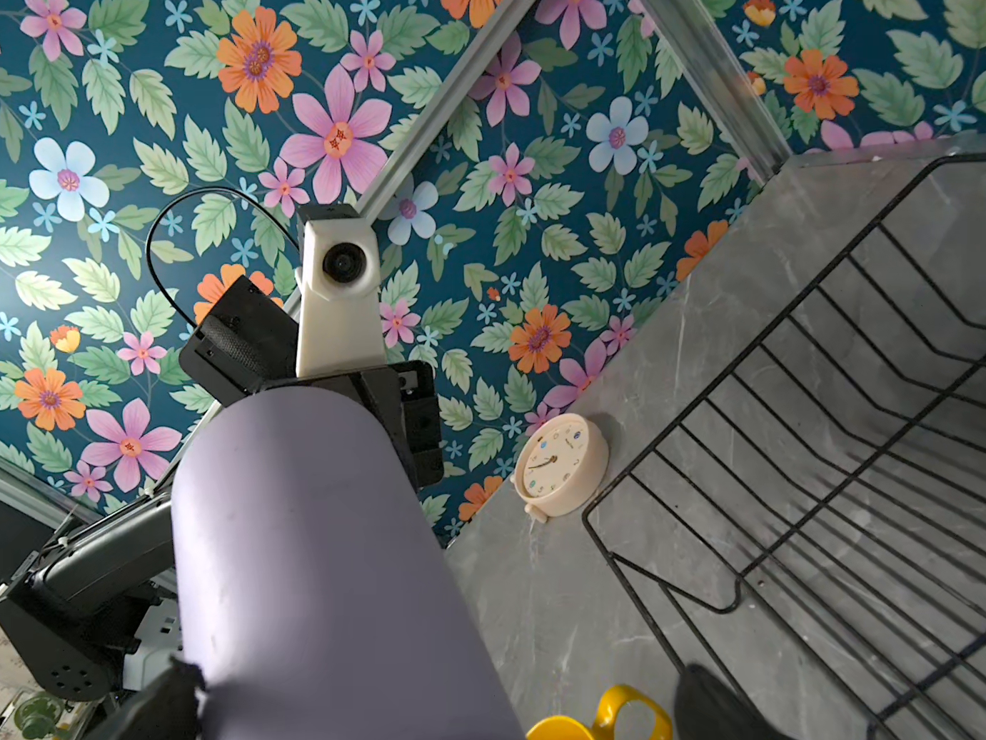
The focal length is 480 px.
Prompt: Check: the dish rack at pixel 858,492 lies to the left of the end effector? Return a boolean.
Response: false

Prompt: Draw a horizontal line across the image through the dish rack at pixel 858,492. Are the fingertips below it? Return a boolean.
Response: true

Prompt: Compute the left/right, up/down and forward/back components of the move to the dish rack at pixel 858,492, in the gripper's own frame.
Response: right: 31.6 cm, down: 12.0 cm and forward: 22.6 cm

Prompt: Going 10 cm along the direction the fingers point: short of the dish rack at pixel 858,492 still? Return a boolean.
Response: true

